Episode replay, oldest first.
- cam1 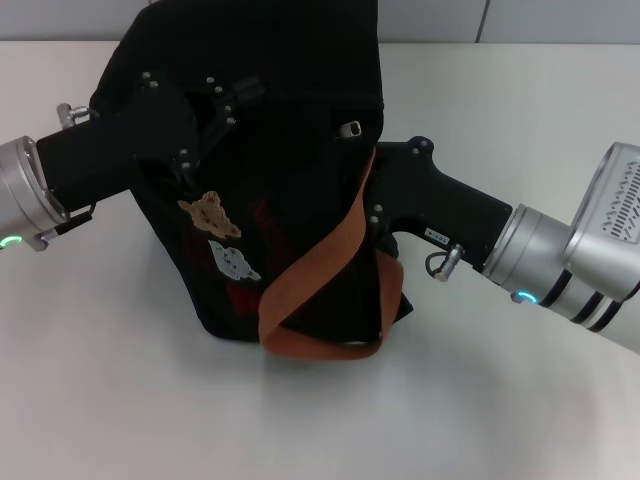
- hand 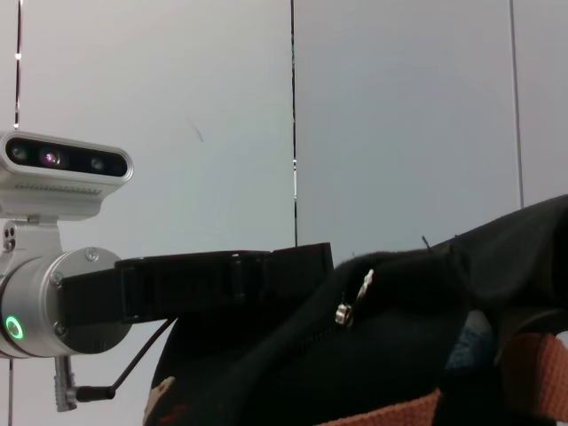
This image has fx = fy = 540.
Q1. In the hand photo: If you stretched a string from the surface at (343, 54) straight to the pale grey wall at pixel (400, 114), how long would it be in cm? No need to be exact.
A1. approximately 14 centimeters

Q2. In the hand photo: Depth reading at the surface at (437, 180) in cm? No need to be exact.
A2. approximately 60 centimeters

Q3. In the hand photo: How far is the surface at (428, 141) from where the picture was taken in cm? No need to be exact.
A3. approximately 61 centimeters

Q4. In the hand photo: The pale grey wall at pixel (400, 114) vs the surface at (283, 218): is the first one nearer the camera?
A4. yes

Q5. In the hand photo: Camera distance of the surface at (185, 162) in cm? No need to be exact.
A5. approximately 75 centimeters

